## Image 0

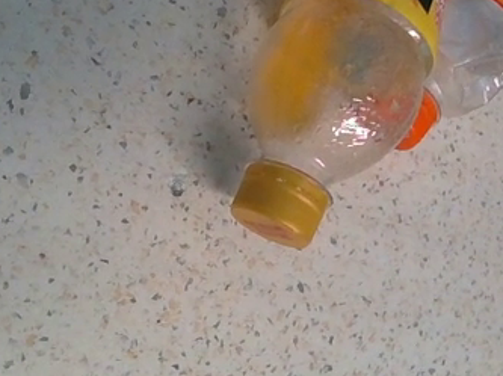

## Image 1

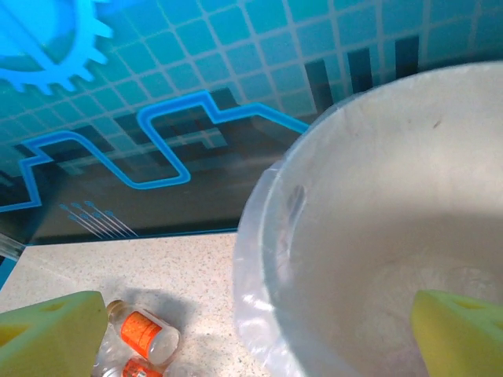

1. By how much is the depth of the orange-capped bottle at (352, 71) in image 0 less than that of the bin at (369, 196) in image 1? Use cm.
11 centimeters
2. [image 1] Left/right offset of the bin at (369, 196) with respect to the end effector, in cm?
right by 11 centimeters
